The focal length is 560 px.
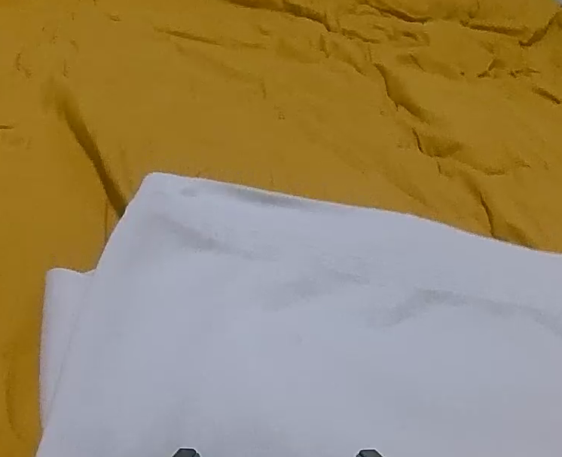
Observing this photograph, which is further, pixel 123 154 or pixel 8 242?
pixel 123 154

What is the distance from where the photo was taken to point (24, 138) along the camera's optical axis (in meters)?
0.354

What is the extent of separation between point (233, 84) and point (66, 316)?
1.150ft

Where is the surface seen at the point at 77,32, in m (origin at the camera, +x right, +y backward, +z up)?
(-0.221, -0.571, 0.224)

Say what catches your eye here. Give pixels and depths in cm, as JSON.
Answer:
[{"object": "folded white T-shirt", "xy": [410, 352], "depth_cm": 21.2}, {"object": "yellow bedspread", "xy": [47, 87], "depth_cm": 42.8}]

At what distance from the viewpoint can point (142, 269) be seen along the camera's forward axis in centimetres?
21.8

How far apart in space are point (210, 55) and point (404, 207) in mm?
303

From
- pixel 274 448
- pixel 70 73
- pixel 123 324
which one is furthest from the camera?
pixel 70 73

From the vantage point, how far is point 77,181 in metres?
0.324

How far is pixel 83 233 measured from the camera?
28.5 centimetres

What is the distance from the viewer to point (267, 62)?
588mm

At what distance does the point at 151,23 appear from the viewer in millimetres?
651

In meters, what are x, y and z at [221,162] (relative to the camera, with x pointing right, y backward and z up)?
(-0.040, -0.373, 0.045)

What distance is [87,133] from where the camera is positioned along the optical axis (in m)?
0.371

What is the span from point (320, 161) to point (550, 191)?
0.225m

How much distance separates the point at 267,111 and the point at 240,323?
296mm

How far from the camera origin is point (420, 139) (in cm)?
50.2

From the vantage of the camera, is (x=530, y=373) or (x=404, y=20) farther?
(x=404, y=20)
